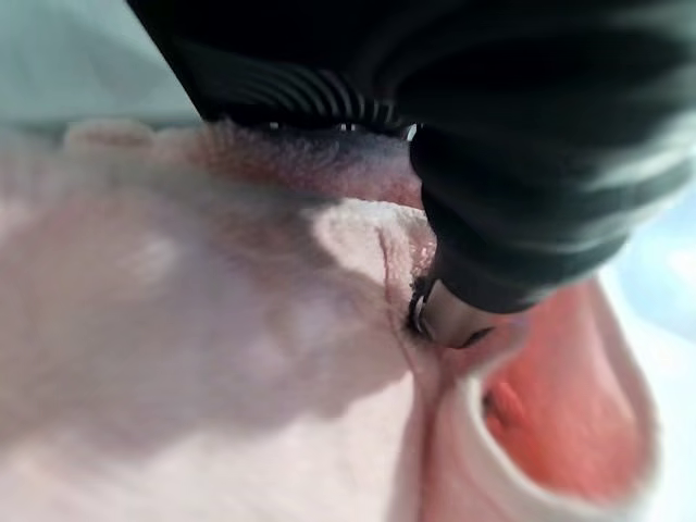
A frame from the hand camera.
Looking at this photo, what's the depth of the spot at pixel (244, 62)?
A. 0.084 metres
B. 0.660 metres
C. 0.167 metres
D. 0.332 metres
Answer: A
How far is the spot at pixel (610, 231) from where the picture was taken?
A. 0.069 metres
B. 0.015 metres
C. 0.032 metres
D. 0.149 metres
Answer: A
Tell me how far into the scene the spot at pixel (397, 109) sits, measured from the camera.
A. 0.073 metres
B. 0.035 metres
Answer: A
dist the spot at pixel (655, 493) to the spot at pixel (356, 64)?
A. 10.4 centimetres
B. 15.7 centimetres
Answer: B
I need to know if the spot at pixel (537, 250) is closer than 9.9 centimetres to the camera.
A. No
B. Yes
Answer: B
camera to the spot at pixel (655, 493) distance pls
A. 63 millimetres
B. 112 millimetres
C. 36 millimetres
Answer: B
